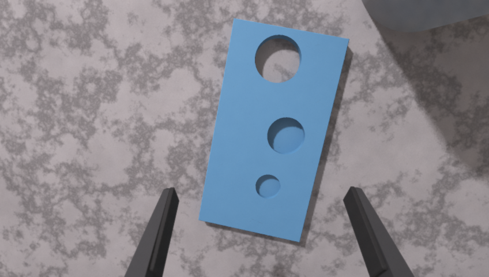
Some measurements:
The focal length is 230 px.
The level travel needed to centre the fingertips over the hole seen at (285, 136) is 3.3 centimeters.
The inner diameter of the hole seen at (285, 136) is 3.3 centimeters.
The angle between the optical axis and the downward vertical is 8°.
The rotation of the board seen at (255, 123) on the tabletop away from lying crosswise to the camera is 79°.
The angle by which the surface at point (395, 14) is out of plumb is 9°.
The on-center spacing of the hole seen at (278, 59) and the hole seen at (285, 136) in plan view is 6.7 centimeters.
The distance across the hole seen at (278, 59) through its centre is 4.0 centimeters.
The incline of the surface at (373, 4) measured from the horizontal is 81°.
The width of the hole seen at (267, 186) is 2.3 centimeters.
